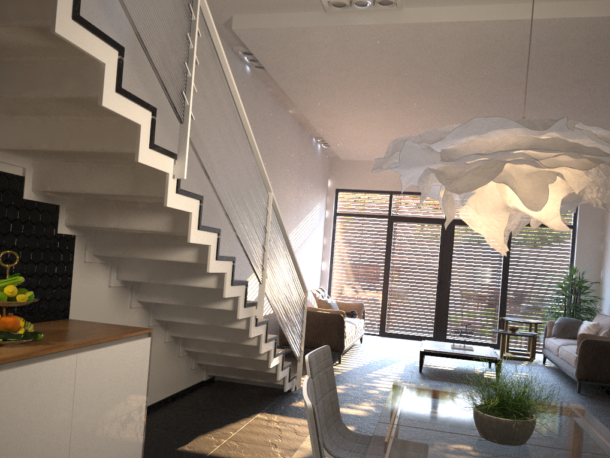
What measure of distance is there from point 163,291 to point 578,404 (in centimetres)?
287

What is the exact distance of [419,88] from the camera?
6104 mm

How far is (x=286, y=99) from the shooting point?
24.0ft

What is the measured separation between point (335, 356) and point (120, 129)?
591 cm

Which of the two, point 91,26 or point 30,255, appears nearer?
point 91,26

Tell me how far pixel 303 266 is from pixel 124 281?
5518mm

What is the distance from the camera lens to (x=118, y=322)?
3.91 m

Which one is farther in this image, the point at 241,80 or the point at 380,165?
the point at 241,80

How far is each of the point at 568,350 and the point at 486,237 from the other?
6.00 m

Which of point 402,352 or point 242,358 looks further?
point 402,352

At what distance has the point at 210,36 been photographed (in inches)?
118

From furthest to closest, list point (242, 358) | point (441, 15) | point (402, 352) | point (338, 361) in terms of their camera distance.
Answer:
point (402, 352), point (338, 361), point (242, 358), point (441, 15)

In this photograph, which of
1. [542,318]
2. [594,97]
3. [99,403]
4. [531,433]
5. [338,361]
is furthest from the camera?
[542,318]

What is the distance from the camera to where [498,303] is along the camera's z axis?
397 inches

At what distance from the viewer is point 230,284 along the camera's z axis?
3.62 metres

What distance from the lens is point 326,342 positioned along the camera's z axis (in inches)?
285

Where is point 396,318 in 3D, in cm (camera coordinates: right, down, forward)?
(182, 179, 1051)

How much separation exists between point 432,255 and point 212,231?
784 cm

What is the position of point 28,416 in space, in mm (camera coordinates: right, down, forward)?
(-1180, 801, 2223)

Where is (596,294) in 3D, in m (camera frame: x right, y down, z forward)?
(5.26, 1.18, 9.53)

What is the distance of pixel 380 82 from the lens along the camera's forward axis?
6.01 meters

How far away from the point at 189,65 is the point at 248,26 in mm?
2315

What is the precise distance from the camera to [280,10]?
4.77 meters
